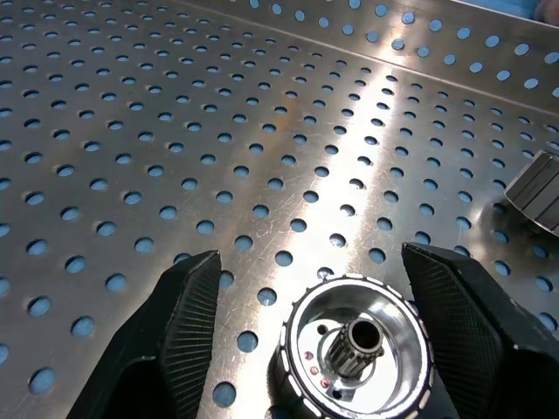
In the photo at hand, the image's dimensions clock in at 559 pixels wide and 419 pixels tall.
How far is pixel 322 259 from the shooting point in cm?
14.5

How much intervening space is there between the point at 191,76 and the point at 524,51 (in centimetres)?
21.4

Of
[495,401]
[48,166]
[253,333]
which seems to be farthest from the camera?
[48,166]

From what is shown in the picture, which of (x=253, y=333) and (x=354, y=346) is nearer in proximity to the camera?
(x=354, y=346)

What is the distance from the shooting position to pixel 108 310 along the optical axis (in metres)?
0.12

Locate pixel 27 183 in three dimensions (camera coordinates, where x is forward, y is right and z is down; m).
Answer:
(0.153, -0.114, -0.012)

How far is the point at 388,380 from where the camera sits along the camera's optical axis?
0.331ft

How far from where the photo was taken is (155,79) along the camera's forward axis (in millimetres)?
214

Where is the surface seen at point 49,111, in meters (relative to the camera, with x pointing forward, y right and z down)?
(0.185, -0.125, -0.055)

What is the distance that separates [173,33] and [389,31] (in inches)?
6.17

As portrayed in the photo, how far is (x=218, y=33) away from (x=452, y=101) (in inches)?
6.94

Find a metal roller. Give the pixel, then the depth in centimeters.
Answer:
(355,348), 9.3 centimeters

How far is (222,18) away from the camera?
10.76 inches

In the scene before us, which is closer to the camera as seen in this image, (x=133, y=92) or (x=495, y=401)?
(x=495, y=401)

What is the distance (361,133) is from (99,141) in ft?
0.47

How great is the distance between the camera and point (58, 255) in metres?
0.13

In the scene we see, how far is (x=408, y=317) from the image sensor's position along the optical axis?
103 millimetres

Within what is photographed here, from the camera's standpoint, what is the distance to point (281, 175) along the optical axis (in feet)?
0.57
